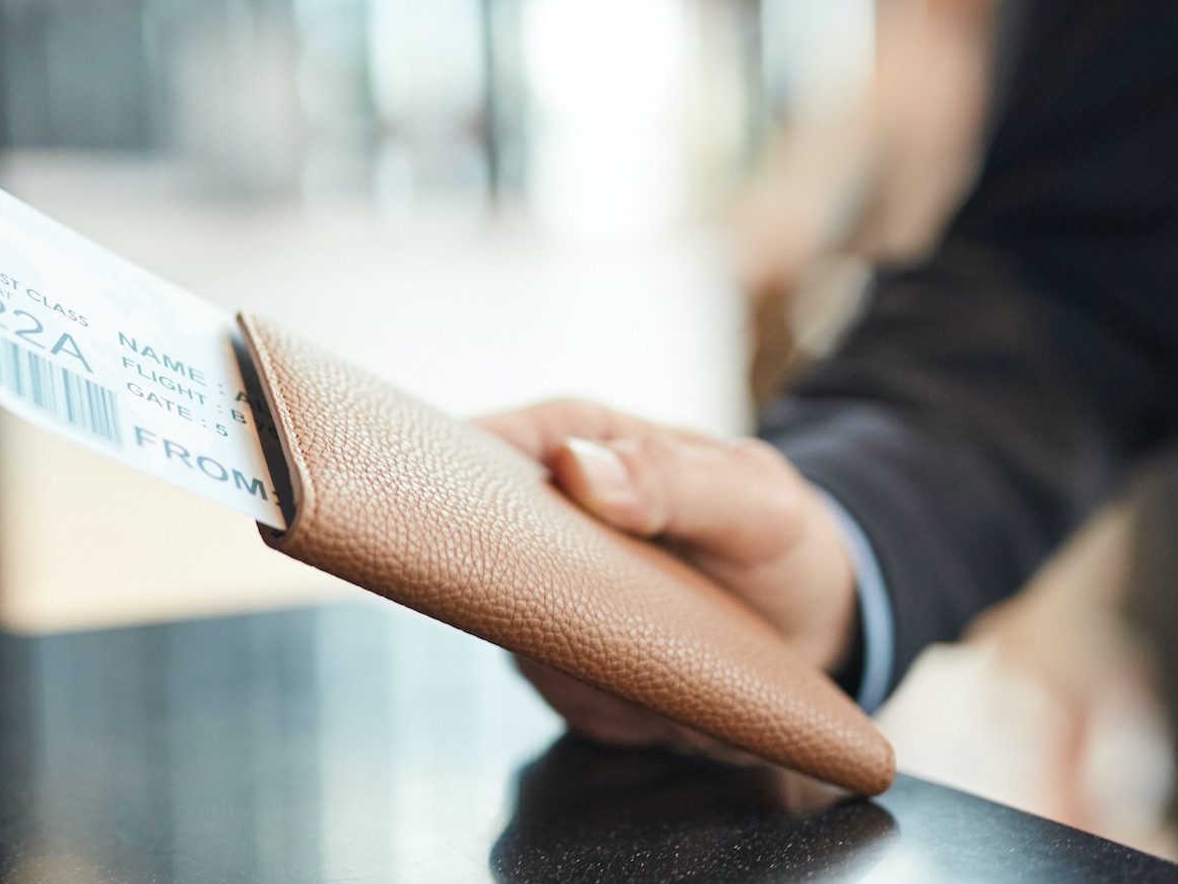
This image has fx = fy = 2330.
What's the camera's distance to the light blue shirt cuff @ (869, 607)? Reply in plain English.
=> Looks like 0.522 m.
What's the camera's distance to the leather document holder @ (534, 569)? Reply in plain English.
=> Looks like 0.419 m.
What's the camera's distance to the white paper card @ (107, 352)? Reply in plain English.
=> Looks like 0.404 m.
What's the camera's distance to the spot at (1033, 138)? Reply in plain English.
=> Looks like 0.697 m.
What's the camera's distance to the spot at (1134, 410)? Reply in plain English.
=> Looks like 0.663 m.
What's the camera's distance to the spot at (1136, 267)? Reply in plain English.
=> Looks like 0.672 m.
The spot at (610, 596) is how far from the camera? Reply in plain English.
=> 0.429 m from the camera.
